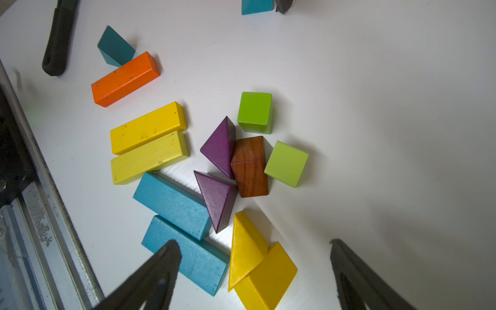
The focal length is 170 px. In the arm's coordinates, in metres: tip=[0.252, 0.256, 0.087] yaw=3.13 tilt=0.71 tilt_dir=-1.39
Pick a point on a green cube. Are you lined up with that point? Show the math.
Green cube: at (288, 158)
Going straight down, the gripper lands at: (263, 227)
Error right in the image ≈ 0.025 m
Error up in the image ≈ 0.057 m
Image right, in the arm's axes = (cos(yaw), sin(yaw)) = (cos(3.13), sin(3.13)) = (-1.000, 0.012)
Image up, in the arm's axes = (-sin(yaw), cos(yaw)) = (-0.012, -1.000)
Move = error right * image right + error up * image up = 0.025 * (-1.000, 0.012) + 0.057 * (-0.012, -1.000) = (-0.026, -0.057) m
Goal = tip + move = (0.252, 0.256) + (-0.026, -0.057) = (0.226, 0.199) m
Distance to move = sqrt((-0.026)^2 + (-0.057)^2) = 0.063 m
Lined up (within 0.02 m)? 0.063 >= 0.02, so no
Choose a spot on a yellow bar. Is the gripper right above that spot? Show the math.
Yellow bar: at (161, 153)
Going straight down, the gripper lands at: (263, 227)
Error right in the image ≈ -0.112 m
Error up in the image ≈ 0.070 m
Image right, in the arm's axes = (cos(yaw), sin(yaw)) = (cos(3.13), sin(3.13)) = (-1.000, 0.012)
Image up, in the arm's axes = (-sin(yaw), cos(yaw)) = (-0.012, -1.000)
Move = error right * image right + error up * image up = -0.112 * (-1.000, 0.012) + 0.070 * (-0.012, -1.000) = (0.111, -0.071) m
Goal = tip + move = (0.252, 0.256) + (0.111, -0.071) = (0.363, 0.185) m
Distance to move = sqrt(0.111^2 + (-0.071)^2) = 0.132 m
Lined up (within 0.02 m)? 0.132 >= 0.02, so no
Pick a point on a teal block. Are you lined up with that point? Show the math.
Teal block: at (205, 262)
Going straight down, the gripper lands at: (263, 227)
Error right in the image ≈ -0.054 m
Error up in the image ≈ -0.030 m
Image right, in the arm's axes = (cos(yaw), sin(yaw)) = (cos(3.13), sin(3.13)) = (-1.000, 0.012)
Image up, in the arm's axes = (-sin(yaw), cos(yaw)) = (-0.012, -1.000)
Move = error right * image right + error up * image up = -0.054 * (-1.000, 0.012) + (-0.030) * (-0.012, -1.000) = (0.054, 0.029) m
Goal = tip + move = (0.252, 0.256) + (0.054, 0.029) = (0.306, 0.285) m
Distance to move = sqrt(0.054^2 + 0.029^2) = 0.061 m
Lined up (within 0.02 m)? 0.061 >= 0.02, so no
